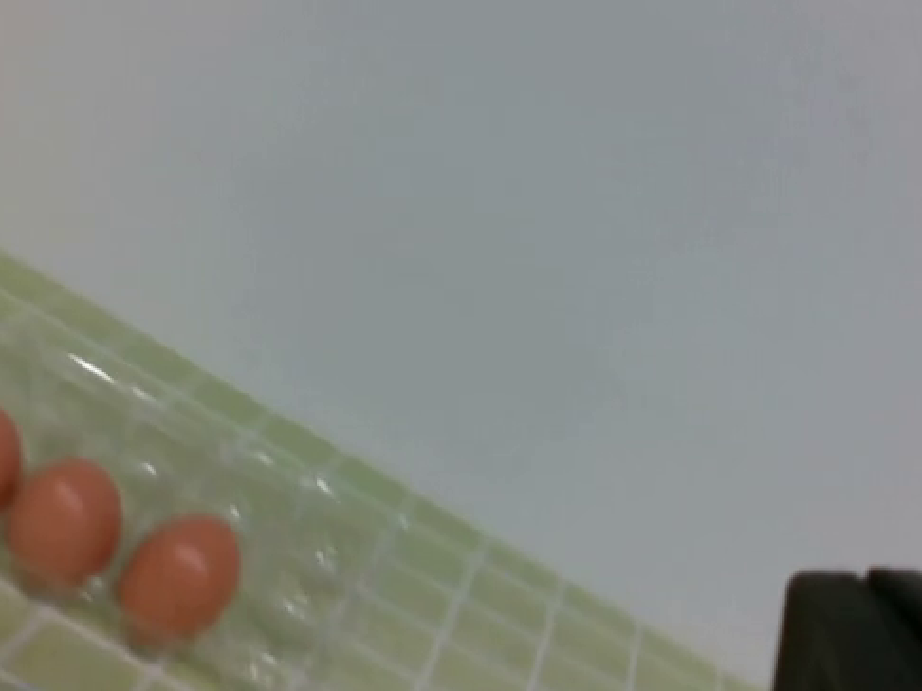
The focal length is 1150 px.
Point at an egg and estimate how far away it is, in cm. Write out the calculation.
Position in the image: (65, 519)
Edge pixels: (22, 567), (110, 478)
Size in pixels = sqrt((110 - 22)^2 + (567 - 478)^2) = 125 px
Physical size: about 4.5 cm
Depth = focal length * physical size / size in pixels = 1150 * 4.5 / 125 = 41.4 cm
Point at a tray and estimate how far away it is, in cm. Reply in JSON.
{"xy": [283, 492], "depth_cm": 57.5}
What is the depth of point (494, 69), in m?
0.581
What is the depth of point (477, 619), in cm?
56.6
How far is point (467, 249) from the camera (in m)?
0.614
